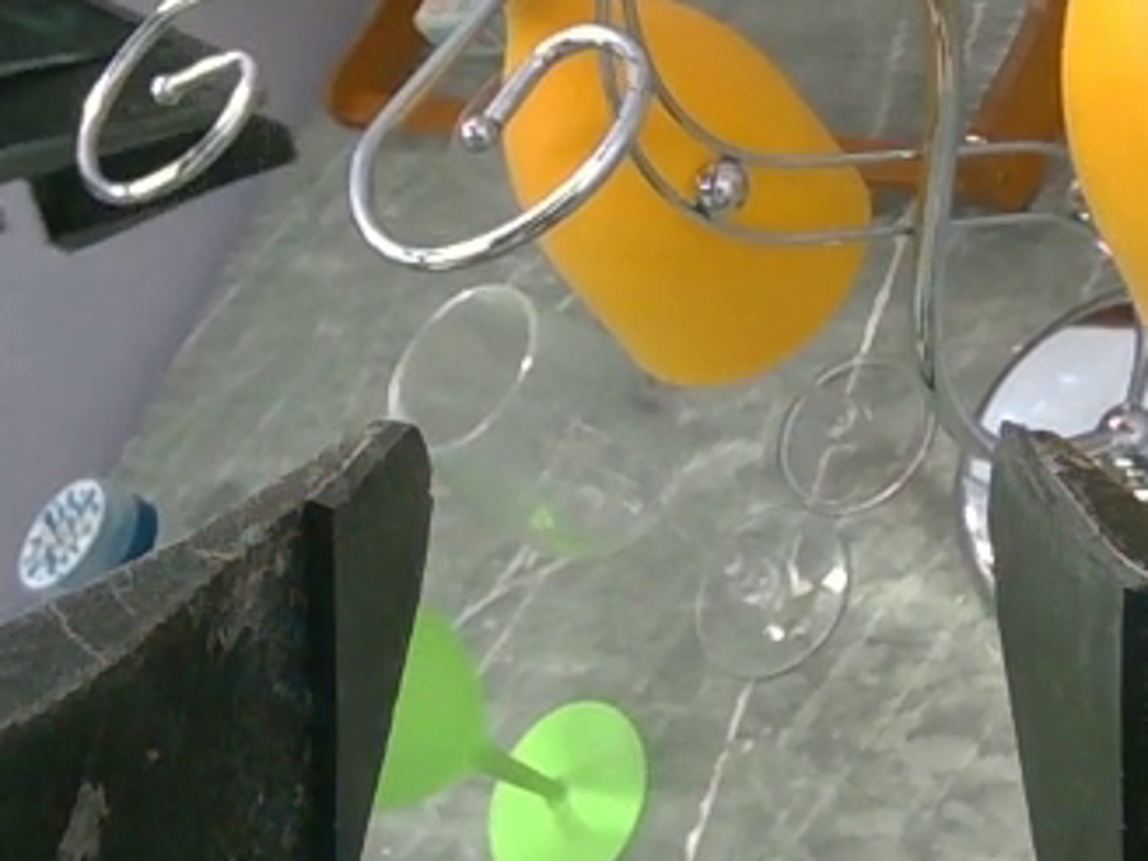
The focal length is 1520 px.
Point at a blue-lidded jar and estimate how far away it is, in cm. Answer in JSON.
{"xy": [64, 544], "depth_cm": 74.3}
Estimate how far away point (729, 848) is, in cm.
52.7
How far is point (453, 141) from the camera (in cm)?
87.8
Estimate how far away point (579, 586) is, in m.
0.64
